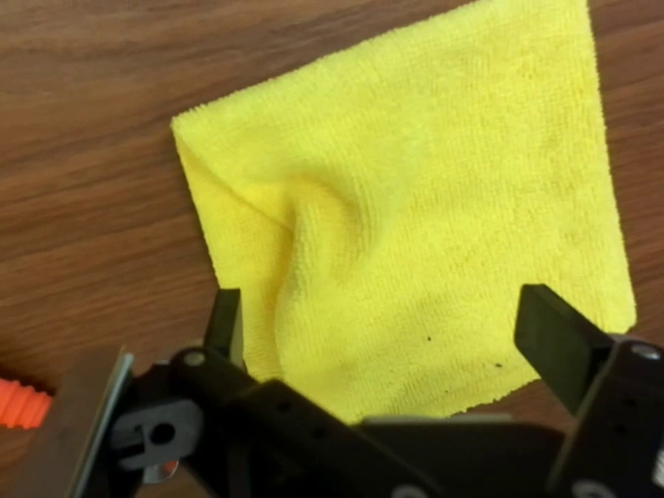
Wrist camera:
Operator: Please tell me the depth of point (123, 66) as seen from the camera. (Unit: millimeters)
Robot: Point (123, 66) sits about 166 mm away.
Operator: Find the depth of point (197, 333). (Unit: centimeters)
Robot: Somewhere near 19.6 cm.
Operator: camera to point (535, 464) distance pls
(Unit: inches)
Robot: That's 3.4 in.
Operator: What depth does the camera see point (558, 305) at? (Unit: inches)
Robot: Depth: 5.7 in.
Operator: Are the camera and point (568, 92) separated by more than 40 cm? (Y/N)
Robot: N.
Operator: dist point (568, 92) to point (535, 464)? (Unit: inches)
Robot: 5.9 in or so.
